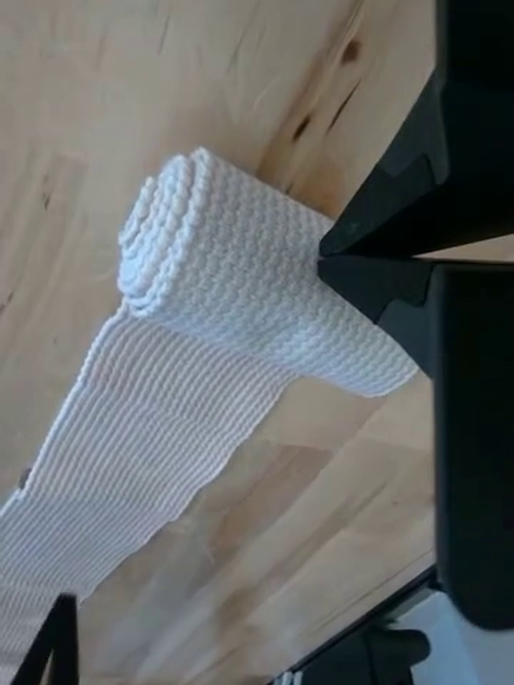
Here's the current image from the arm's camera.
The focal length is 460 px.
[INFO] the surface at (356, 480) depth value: 25cm
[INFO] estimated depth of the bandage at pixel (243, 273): 11cm
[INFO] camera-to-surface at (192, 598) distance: 33cm
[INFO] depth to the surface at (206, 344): 16cm
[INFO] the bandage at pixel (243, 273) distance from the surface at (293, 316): 2cm
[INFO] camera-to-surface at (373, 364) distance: 13cm
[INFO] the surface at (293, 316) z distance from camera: 12cm
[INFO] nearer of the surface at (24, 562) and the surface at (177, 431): The surface at (177, 431)
